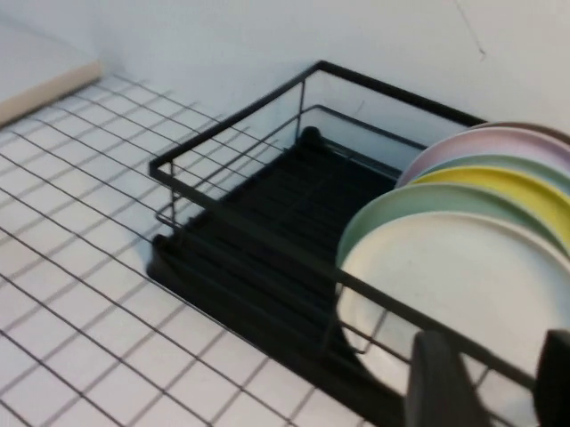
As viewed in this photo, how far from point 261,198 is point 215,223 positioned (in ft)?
0.23

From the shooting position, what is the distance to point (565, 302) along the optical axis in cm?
35.6

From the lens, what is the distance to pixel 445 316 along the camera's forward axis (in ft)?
1.27

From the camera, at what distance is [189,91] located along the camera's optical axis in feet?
2.23

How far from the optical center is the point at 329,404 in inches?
15.73

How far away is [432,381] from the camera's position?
3.59 inches

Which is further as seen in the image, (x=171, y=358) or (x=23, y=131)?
(x=23, y=131)

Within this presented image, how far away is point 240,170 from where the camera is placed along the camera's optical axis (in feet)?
1.97

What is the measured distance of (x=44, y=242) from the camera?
49.1 cm

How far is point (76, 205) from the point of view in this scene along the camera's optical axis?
53.2cm

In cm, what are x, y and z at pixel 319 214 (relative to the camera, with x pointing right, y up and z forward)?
(4.3, 0.5, 55.5)

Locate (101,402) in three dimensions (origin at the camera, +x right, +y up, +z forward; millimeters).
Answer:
(-124, -129, 382)

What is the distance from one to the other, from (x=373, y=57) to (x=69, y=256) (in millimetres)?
343

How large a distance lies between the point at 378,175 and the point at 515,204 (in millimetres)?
263

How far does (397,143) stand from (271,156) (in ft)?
0.47

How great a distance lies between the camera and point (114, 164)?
23.01 inches

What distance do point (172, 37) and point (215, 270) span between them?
0.32m

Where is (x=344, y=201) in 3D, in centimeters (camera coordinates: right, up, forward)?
(7.1, 2.0, 57.5)

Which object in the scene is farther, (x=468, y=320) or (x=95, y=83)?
(x=95, y=83)

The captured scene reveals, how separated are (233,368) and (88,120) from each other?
37.6 centimetres

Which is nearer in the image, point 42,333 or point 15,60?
point 42,333
